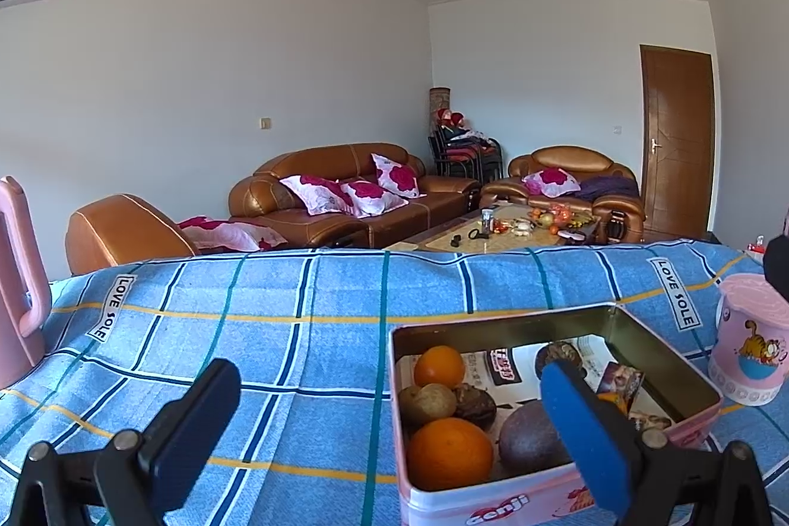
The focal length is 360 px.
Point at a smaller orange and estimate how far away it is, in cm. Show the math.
Pixel: (439, 366)
Edges: (414, 364), (465, 368)
Size in pixels = √((465 - 414)² + (368 - 364)²) = 51 px
Physical size ≈ 3.6 cm
Depth = focal length · physical size / size in pixels = 360 · 3.6 / 51 = 25.4 cm
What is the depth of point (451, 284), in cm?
33.0
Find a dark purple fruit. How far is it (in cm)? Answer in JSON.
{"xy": [528, 440], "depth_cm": 15.5}
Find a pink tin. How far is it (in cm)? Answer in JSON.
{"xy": [495, 506], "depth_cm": 12.8}
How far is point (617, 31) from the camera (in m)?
2.85
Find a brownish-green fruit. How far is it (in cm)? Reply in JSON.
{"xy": [427, 403], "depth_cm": 19.6}
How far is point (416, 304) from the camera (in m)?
0.33
